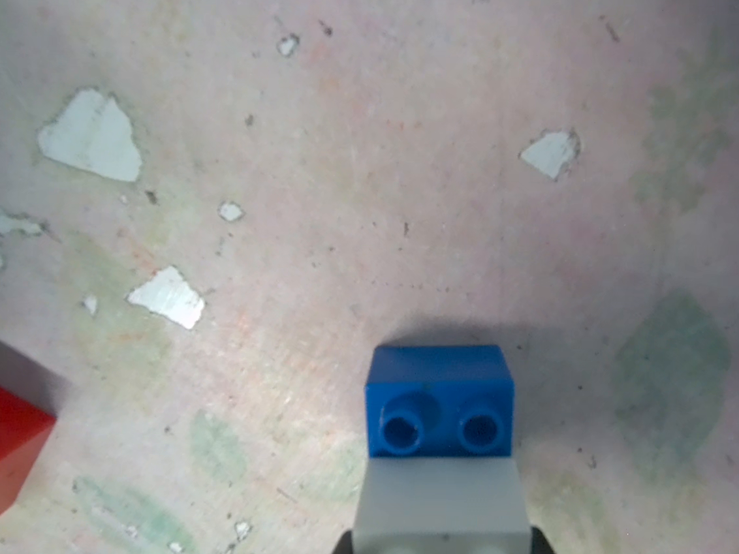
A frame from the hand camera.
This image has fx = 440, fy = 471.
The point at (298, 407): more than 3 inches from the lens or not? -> Yes
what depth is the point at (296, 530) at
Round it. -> 5 inches from the camera.
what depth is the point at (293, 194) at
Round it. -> About 4 inches.
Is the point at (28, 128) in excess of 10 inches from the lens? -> No
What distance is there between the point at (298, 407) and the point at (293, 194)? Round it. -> My estimate is 2 inches.
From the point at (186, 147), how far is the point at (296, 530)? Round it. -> approx 4 inches
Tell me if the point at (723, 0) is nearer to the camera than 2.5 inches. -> No
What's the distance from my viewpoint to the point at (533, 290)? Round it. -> 4 inches from the camera.
